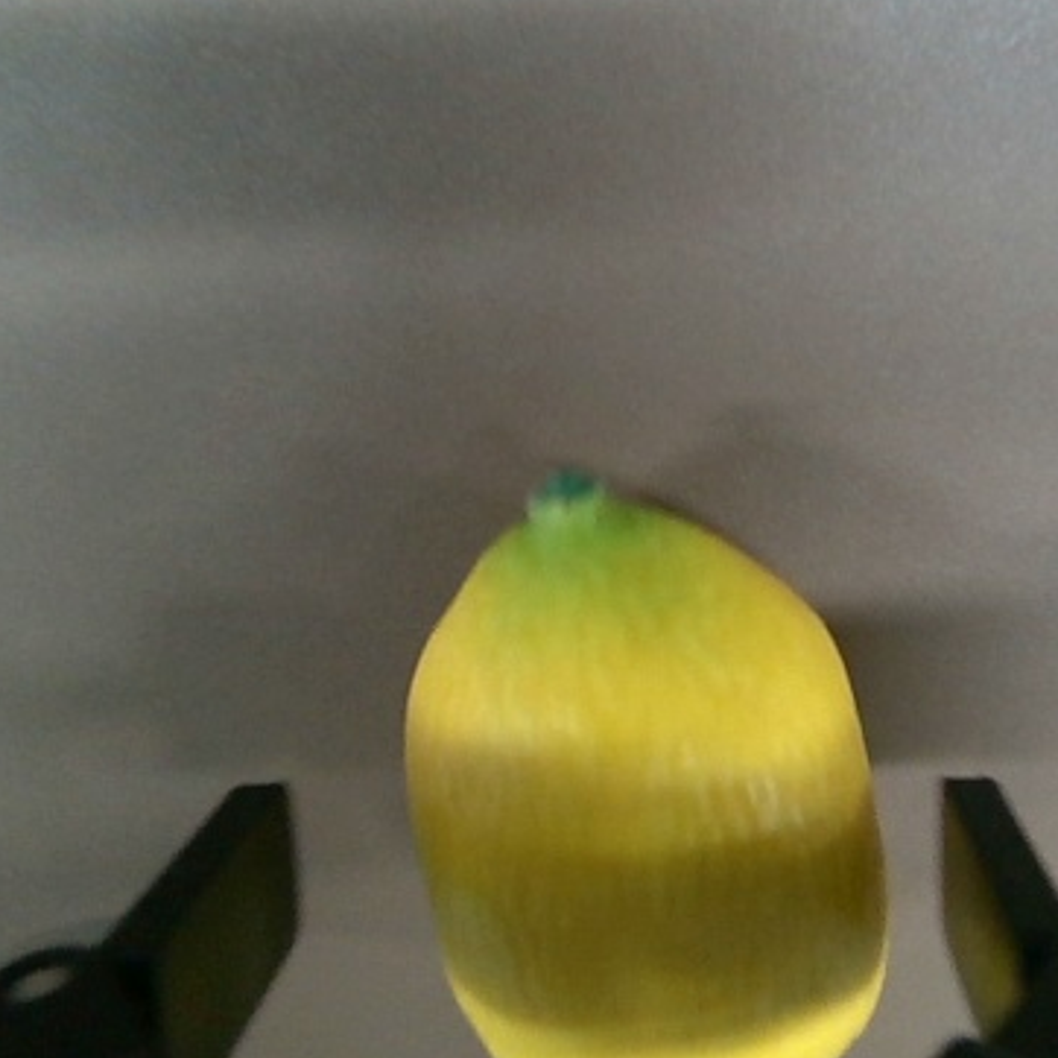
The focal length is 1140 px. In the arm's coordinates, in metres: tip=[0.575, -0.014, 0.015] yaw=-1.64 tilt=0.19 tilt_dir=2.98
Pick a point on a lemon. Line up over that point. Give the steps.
Lemon: pixel (644, 799)
Where the gripper would land: (619, 799)
Gap right in the picture ≈ 0.005 m
Gap up in the picture ≈ 0.023 m
Picture right, in the arm's axes = (cos(yaw), sin(yaw)) = (cos(-1.64), sin(-1.64)) = (-0.069, -0.998)
Picture up, in the arm's axes = (-sin(yaw), cos(yaw)) = (0.998, -0.069)
Move = gap right × picture right + gap up × picture up = 0.005 × (-0.069, -0.998) + 0.023 × (0.998, -0.069) = (0.023, -0.007) m
Goal = tip + move = (0.575, -0.014) + (0.023, -0.007) = (0.598, -0.021) m
Distance to move = √(0.023² + (-0.007)²) = 0.024 m
Already lined up (within 0.02 m)? 0.024 ≥ 0.02, so no
